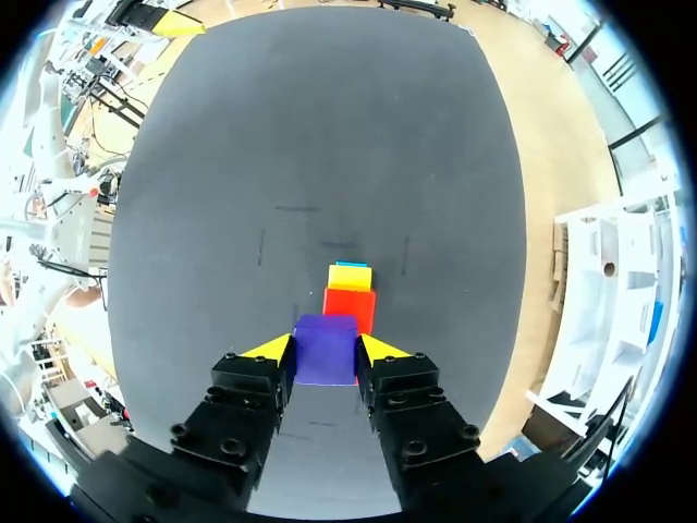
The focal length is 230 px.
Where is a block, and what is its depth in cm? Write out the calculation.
Position in the image: (356, 304)
Edge pixels: (324, 309), (373, 313)
Size in pixels = √((373 − 324)² + (313 − 309)²) = 49 px
Real size ≈ 2.9 cm
Depth = focal length × real size ÷ size in pixels = 230 × 2.9 ÷ 49 = 13.6 cm
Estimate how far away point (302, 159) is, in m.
0.260
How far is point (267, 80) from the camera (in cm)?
27.1
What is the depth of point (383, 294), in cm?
24.6
